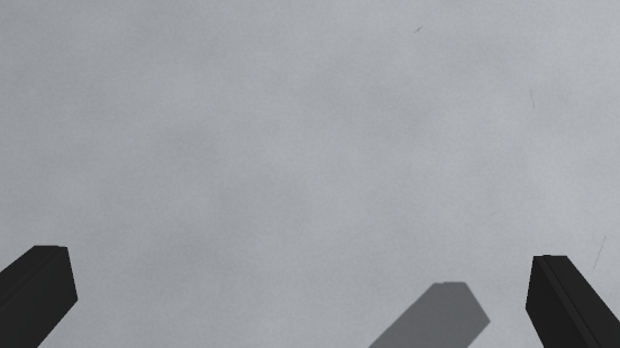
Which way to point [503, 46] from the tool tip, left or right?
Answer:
right
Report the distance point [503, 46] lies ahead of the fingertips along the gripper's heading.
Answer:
1.7 inches
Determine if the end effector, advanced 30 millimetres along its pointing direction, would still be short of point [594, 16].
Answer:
yep
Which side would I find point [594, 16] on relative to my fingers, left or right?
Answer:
right
